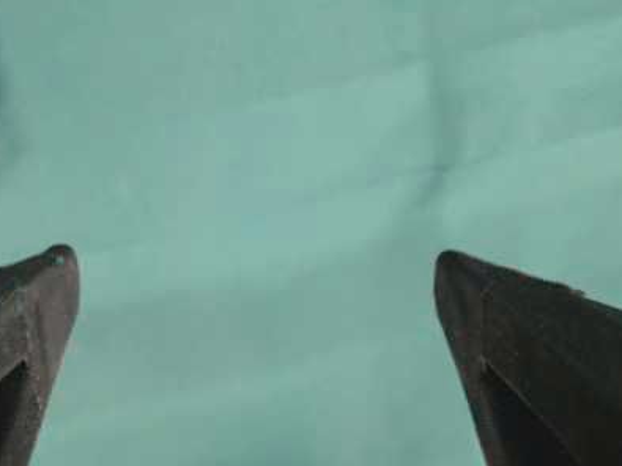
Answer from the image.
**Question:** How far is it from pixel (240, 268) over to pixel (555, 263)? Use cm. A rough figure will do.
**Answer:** approximately 15 cm

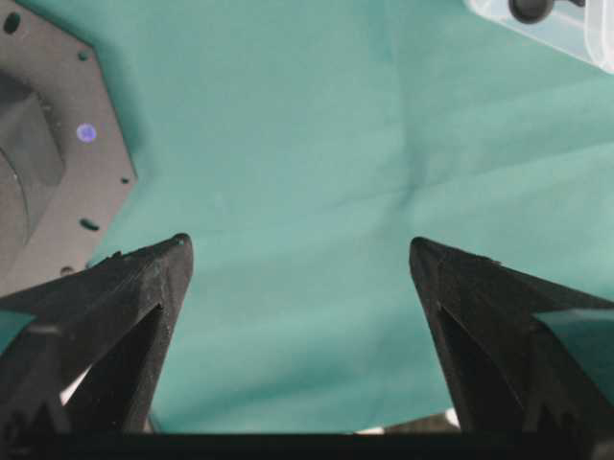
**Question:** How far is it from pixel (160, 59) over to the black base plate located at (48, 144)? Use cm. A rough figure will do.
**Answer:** approximately 9 cm

